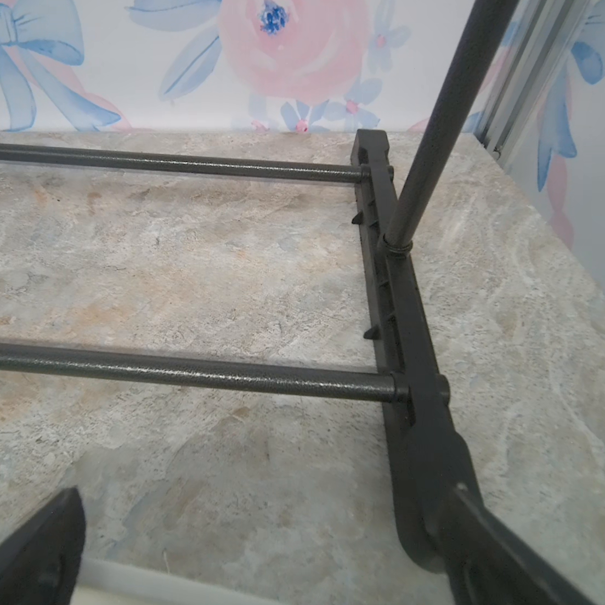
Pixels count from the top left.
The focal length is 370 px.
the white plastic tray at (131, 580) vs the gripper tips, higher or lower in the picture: lower
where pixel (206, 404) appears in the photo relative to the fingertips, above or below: above
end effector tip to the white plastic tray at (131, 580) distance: 3.9 cm
